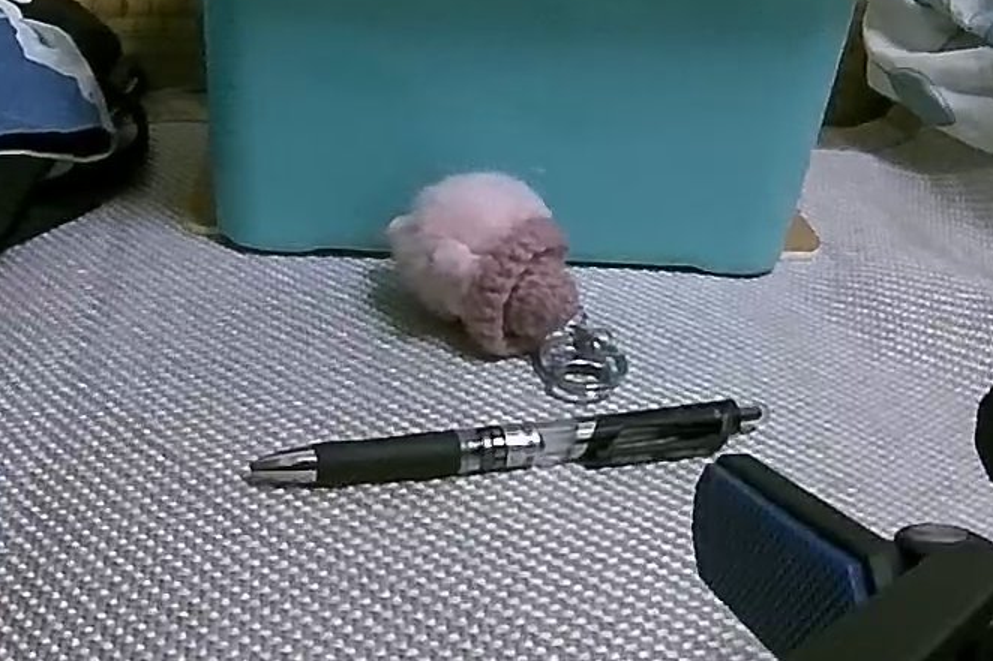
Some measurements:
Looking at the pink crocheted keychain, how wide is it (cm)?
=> 4.0
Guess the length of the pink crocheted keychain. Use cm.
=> 8.3
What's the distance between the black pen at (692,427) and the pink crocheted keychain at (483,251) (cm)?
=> 8.1
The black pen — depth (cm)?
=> 29.6
